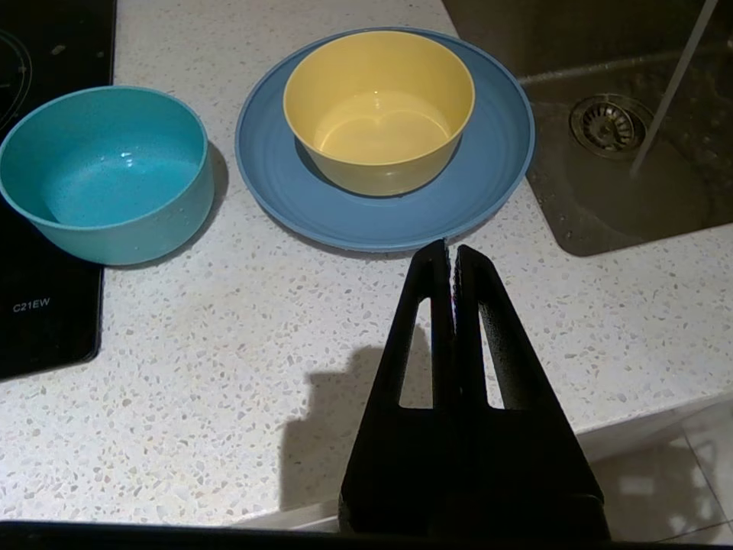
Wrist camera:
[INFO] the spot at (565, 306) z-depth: 30.5 centimetres
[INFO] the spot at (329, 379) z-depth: 29.2 centimetres
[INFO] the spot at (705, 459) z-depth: 91.1 centimetres
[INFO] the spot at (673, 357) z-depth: 28.1 centimetres
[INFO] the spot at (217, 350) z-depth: 30.7 centimetres
